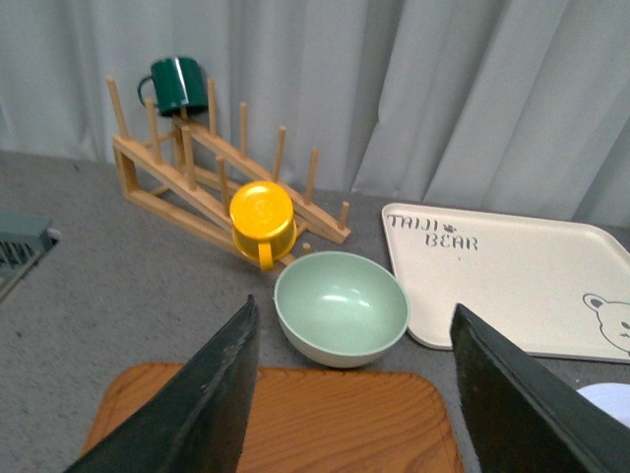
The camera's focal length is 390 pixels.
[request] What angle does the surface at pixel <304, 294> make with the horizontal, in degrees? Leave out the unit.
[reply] 54
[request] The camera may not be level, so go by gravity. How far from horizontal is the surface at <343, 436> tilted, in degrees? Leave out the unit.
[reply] 2
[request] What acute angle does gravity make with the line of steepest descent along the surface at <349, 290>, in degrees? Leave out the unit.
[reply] 38
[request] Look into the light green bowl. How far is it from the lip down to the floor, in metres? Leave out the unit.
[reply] 0.05
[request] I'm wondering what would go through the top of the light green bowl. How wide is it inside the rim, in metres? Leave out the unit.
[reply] 0.13
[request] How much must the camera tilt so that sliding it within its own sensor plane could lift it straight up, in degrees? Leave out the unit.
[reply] 36
